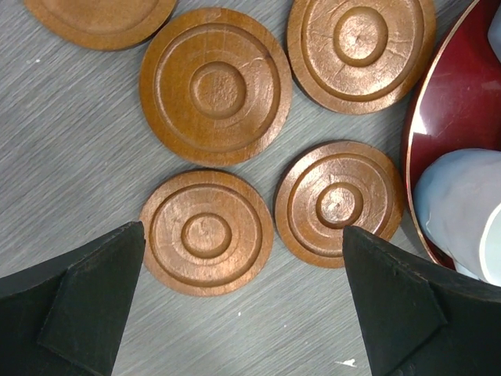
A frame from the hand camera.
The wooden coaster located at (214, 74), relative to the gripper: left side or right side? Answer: left
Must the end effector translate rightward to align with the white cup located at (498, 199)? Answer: Yes
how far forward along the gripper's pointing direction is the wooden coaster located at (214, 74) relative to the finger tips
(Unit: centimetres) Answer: 13.7
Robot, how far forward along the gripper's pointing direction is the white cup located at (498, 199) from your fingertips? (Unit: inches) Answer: 1.6
